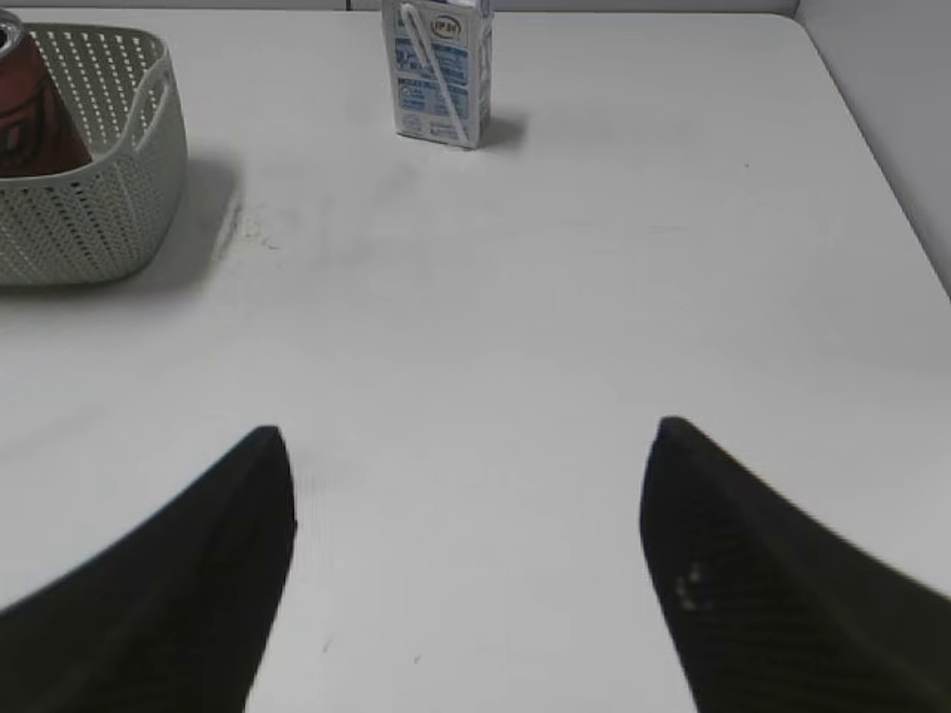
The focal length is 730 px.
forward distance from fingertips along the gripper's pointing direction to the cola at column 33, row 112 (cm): 29.6
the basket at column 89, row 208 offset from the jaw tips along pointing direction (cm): 28.6
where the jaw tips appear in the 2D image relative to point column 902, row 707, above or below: above
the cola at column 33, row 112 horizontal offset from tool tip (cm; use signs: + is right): -21.9
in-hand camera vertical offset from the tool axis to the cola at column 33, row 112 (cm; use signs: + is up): +1.9
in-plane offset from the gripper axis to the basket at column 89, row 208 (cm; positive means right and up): [-19.7, -2.9]
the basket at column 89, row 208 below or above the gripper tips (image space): above
